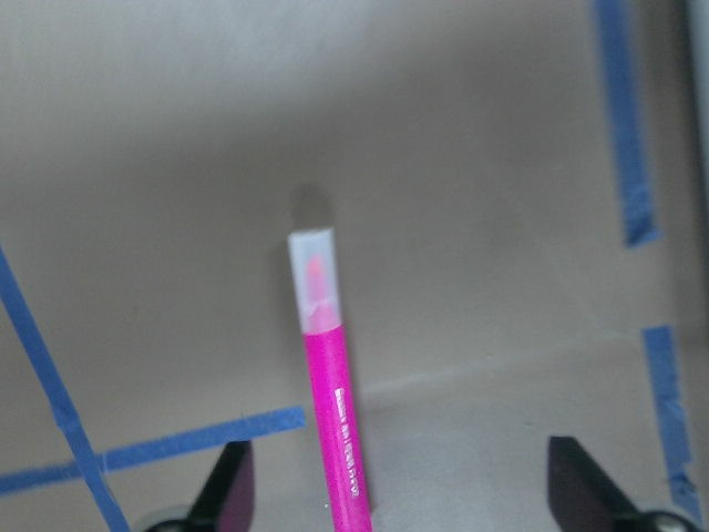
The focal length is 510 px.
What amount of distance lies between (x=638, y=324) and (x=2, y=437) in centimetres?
27.0

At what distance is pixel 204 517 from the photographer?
0.111 m

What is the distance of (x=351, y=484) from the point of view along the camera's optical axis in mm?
207

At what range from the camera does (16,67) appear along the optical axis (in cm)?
18.8

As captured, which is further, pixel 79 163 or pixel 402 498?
pixel 402 498

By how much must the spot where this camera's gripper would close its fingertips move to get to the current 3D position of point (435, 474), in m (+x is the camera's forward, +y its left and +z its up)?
(0.052, -0.020, -0.028)

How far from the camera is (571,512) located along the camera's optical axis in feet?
0.434

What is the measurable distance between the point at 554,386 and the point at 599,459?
3.7cm

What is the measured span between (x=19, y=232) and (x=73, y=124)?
5.0cm

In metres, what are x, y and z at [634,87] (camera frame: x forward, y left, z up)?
(0.167, -0.090, 0.059)

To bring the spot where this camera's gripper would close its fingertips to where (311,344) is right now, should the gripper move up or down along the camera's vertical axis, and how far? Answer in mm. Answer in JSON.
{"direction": "up", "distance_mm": 29}

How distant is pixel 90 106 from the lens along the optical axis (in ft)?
0.619

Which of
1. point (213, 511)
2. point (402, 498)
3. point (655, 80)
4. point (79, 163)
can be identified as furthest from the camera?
point (402, 498)

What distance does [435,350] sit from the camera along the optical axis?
0.198 metres

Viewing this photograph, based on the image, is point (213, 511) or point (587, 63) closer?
point (213, 511)

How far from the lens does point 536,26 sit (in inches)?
6.53

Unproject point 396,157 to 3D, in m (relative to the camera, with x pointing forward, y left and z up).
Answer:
(0.181, -0.014, 0.039)

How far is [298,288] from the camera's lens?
0.194m

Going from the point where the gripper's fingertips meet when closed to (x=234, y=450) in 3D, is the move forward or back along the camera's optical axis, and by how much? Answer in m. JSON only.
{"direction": "back", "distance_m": 0.021}

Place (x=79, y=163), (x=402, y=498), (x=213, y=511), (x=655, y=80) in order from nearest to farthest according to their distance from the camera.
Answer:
(x=213, y=511) < (x=655, y=80) < (x=79, y=163) < (x=402, y=498)

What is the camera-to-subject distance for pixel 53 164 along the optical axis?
0.642 feet

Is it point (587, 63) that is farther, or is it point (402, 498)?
point (402, 498)

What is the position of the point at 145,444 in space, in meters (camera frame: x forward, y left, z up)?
(0.223, 0.092, -0.077)

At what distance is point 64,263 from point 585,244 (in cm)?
19.9

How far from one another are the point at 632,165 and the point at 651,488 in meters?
0.128

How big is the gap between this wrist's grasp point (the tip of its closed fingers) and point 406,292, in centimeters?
5.9

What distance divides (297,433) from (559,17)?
18.1cm
